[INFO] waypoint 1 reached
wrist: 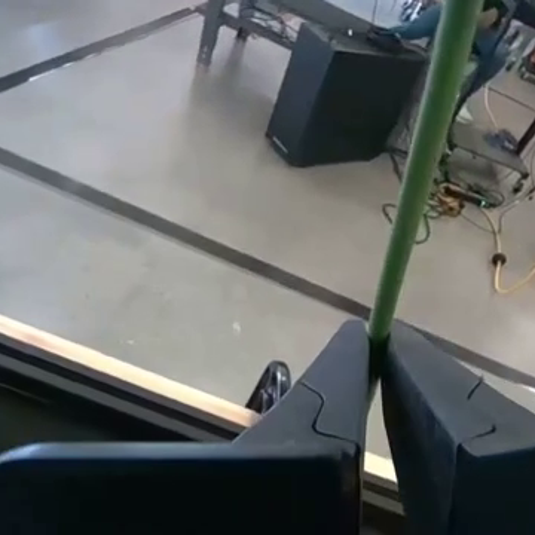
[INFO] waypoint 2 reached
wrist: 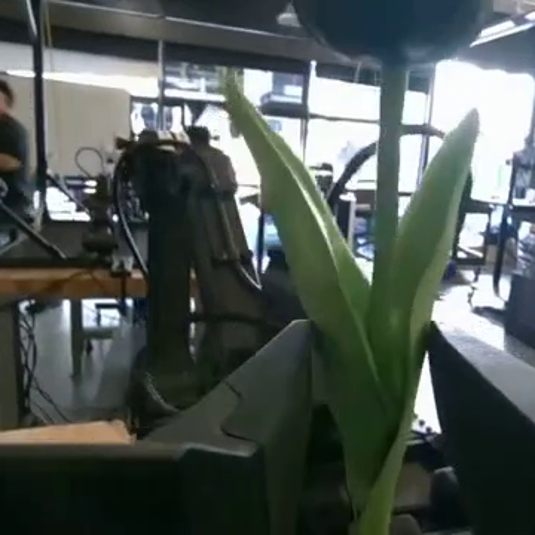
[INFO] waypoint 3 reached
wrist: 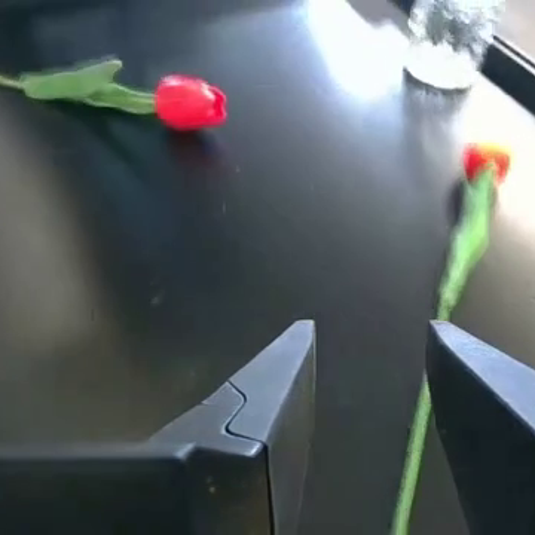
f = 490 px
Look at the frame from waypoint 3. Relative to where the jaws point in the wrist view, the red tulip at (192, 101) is 4.3 centimeters up.
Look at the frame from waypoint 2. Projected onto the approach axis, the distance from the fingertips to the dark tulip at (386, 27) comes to 1.1 centimeters.
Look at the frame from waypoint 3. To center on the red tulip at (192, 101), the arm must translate left.
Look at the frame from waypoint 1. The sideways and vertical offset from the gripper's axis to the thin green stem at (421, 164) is 0.4 centimeters to the right and 4.2 centimeters up.
